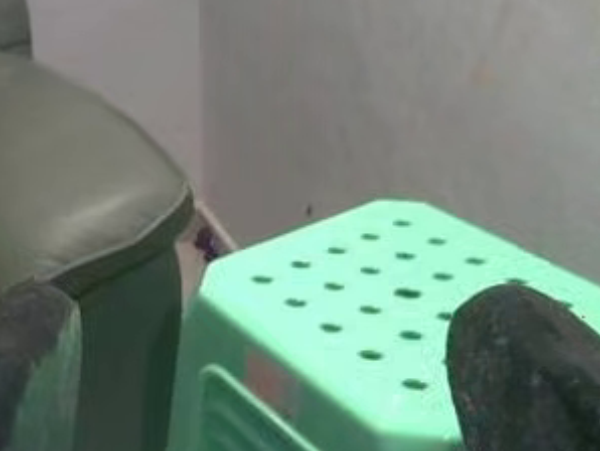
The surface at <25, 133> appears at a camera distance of 905mm.
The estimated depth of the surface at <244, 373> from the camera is 586mm.
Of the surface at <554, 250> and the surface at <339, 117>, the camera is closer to the surface at <554, 250>.
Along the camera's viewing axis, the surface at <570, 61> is 745mm out.
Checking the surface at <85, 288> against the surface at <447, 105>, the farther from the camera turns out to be the surface at <447, 105>.
